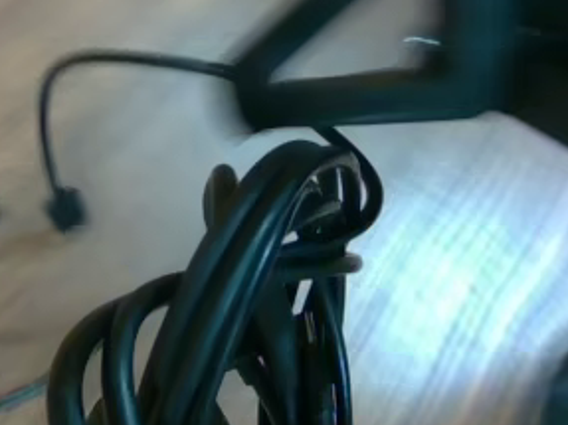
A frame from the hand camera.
Can you tell how far pixel 54,216 is from the camera?
A: 12.1 cm
B: 24.5 cm
C: 49.6 cm
-> B: 24.5 cm
Judge whether pixel 378,16 lies more than 90 cm away from the camera.
A: No
B: Yes
-> A: No
Report the depth value at pixel 462,390.
A: 33.7 cm
B: 18.9 cm
C: 10.6 cm
D: 6.0 cm
-> A: 33.7 cm
Let me know the depth of pixel 42,103.
A: 41.1 cm
B: 25.1 cm
-> B: 25.1 cm
How far does pixel 14,143 lie from the point of view of this shot?
A: 16.0 cm
B: 24.2 cm
-> B: 24.2 cm
Checking: how far is pixel 80,250 from my camera right now?
A: 47.0 cm
B: 24.8 cm
-> B: 24.8 cm
From this vantage point, how far off is pixel 76,109?
A: 13.6 cm
B: 7.2 cm
C: 25.8 cm
-> C: 25.8 cm
